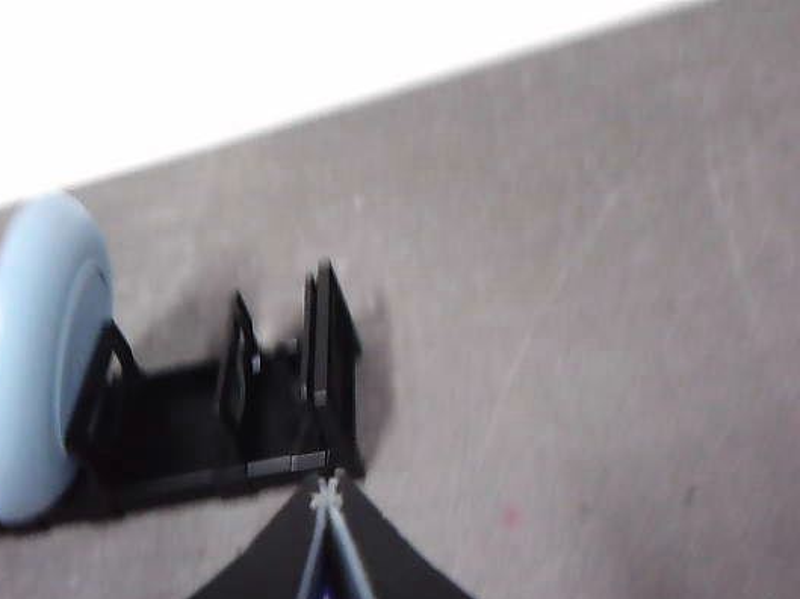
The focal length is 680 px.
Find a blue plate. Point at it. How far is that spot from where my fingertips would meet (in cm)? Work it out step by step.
Where the fingertips would meet: pixel (327, 492), depth ≈ 13.4 cm
Blue plate: pixel (49, 294), depth ≈ 35.2 cm
Ahead = object depth − fingertip depth = 35.2 − 13.4 = 21.8 cm
Right of the fingertips ≈ -14.3 cm
Down from the fingertips ≈ -6.0 cm
Straight-line distance = √(ahead² + right² + down²) = √(21.8² + (-14.3)² + (-6.0)²) = 26.8 cm
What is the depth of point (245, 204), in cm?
67.8
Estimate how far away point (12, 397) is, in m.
0.339
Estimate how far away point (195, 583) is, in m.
0.398
